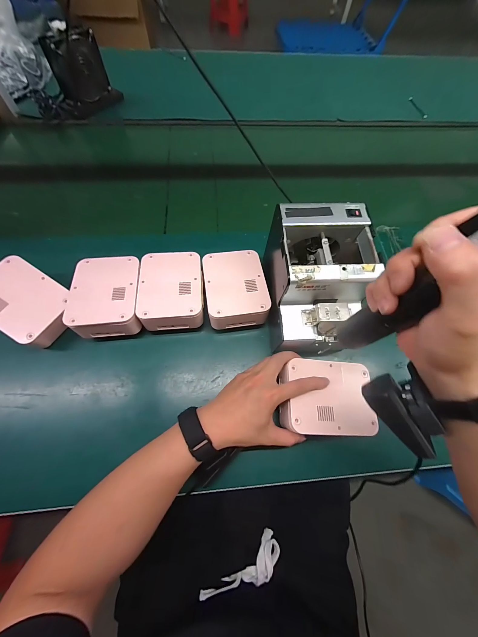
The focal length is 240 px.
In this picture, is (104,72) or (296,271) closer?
(296,271)

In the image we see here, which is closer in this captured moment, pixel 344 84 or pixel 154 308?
pixel 154 308

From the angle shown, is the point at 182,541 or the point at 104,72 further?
the point at 104,72

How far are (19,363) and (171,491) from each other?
302 mm

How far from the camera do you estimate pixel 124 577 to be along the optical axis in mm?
345

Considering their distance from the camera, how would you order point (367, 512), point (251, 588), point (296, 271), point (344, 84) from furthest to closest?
point (367, 512), point (344, 84), point (251, 588), point (296, 271)

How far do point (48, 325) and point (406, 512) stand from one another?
1.32 metres

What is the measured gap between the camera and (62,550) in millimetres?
243

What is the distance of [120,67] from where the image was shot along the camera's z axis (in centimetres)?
64.1

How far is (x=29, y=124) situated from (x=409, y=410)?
102.9 centimetres

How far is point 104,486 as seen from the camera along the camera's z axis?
0.912 ft

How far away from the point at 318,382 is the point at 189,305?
21.5 cm

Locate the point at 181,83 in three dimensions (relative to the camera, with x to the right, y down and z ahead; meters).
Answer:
(-0.170, -0.696, 0.709)

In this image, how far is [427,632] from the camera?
0.77 m

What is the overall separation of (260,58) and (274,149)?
0.25 m

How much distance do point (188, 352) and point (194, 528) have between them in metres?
0.28

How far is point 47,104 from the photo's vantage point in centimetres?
59.0

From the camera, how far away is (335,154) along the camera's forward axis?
702mm

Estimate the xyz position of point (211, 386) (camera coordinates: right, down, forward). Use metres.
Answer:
(-0.043, 0.108, 0.379)

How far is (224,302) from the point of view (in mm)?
370

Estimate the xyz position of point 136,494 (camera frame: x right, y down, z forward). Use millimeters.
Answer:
(-114, 195, 266)

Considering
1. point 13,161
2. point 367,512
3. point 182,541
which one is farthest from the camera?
point 367,512

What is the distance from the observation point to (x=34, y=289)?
1.202 feet
